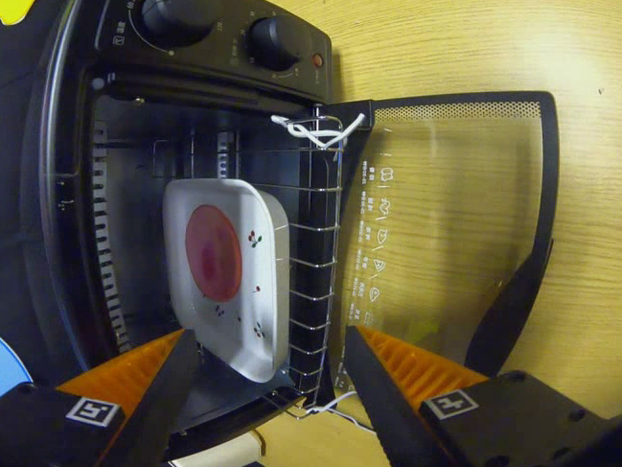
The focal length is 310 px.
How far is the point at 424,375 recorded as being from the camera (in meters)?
0.10

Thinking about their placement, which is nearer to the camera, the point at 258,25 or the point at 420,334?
the point at 258,25

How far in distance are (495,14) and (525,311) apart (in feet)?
0.70

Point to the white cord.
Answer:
(317, 137)

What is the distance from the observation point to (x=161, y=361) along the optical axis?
0.373 ft

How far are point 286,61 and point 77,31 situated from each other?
0.11 metres

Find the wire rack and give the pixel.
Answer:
(316,271)

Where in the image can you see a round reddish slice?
(213, 252)

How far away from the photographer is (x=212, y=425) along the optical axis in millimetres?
180

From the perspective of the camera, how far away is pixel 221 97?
0.14 m

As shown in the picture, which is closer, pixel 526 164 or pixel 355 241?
pixel 526 164

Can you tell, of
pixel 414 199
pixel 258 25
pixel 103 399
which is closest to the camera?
pixel 103 399

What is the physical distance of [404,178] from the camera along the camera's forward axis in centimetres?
21.0

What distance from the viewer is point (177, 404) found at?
0.343 feet

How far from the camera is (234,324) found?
20.9 cm

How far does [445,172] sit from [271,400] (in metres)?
0.23

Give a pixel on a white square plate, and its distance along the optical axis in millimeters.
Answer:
[264, 319], 182 millimeters

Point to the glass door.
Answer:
[455,214]

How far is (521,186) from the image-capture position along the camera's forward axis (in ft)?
0.53

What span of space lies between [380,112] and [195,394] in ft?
0.90

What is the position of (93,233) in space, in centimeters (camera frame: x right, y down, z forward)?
(-8.5, 0.2, 10.3)

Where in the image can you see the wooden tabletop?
[609,137]

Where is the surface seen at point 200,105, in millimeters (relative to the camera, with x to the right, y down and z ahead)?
(-54, -72, 137)
